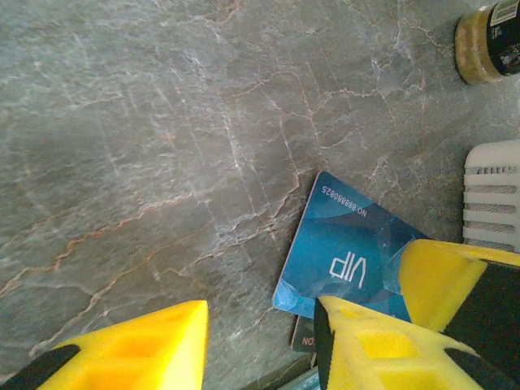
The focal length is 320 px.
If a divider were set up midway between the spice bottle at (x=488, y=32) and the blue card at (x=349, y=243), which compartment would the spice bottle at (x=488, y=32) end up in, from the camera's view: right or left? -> right
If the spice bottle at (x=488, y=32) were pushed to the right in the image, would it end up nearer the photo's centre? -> no
